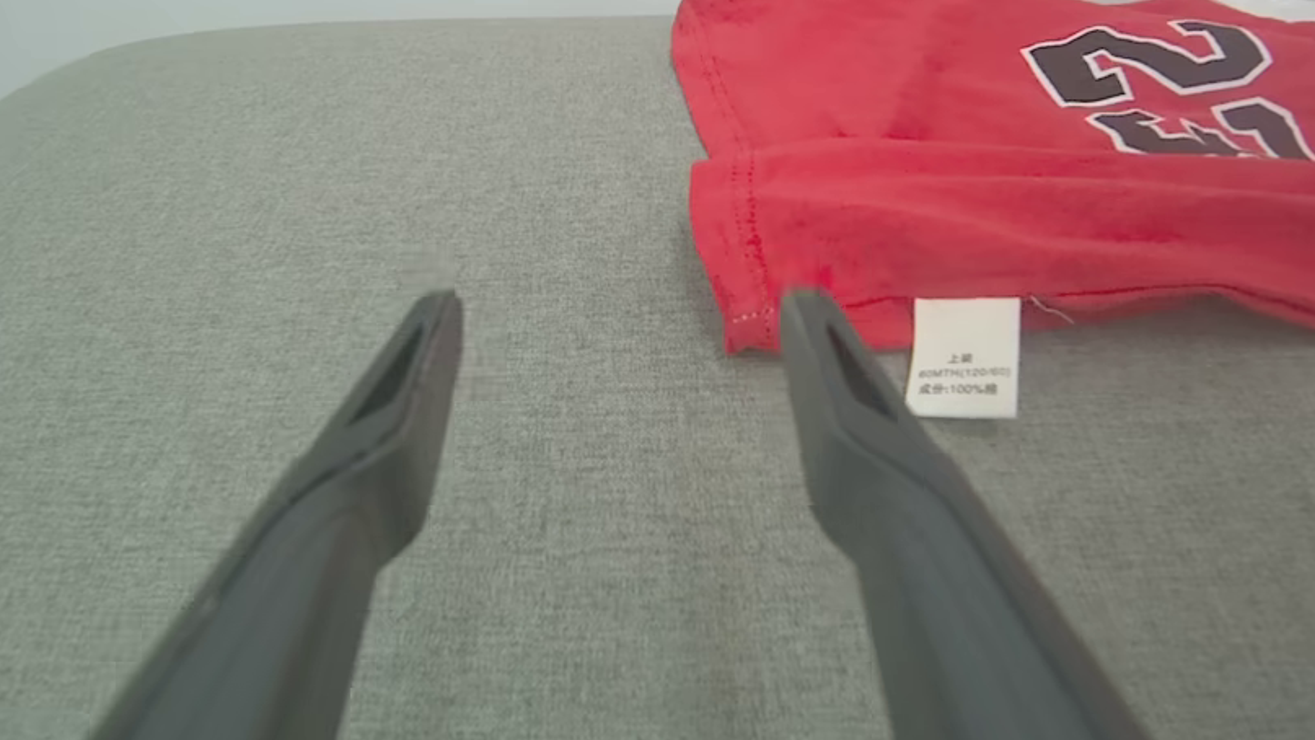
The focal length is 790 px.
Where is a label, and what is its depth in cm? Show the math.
Pixel: (962, 359)
Edge pixels: (960, 417), (963, 300)
Size in pixels = sqrt((963 - 960)^2 + (417 - 300)^2) = 117 px
Real size ≈ 3.1 cm
Depth = focal length * real size / size in pixels = 790 * 3.1 / 117 = 20.9 cm
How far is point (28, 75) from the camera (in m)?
0.630
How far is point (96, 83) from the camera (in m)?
0.394
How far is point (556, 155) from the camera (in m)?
0.294
